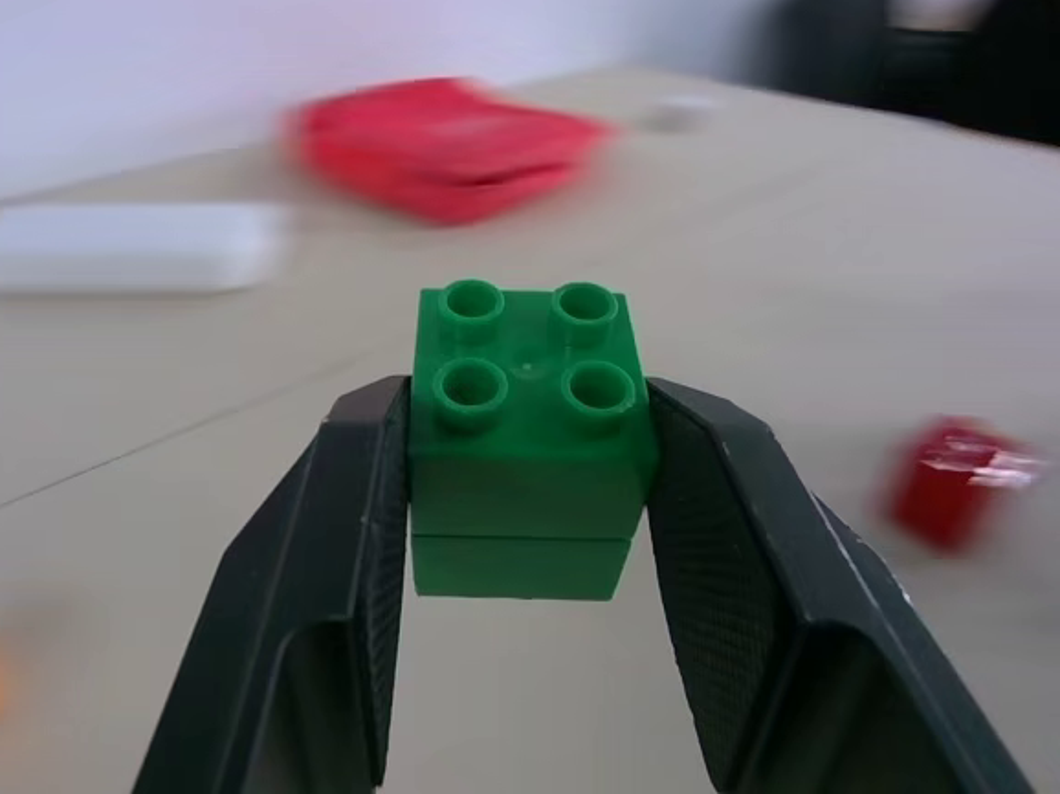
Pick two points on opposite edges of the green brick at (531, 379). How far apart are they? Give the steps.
True size ≈ 3.5 cm
Opposite edges: (531, 291), (533, 539)
Apparent size = √((533 - 531)² + (539 - 291)²) = 248 px
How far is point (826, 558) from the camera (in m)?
0.063
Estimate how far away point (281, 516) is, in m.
0.068
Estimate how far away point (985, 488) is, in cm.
25.3
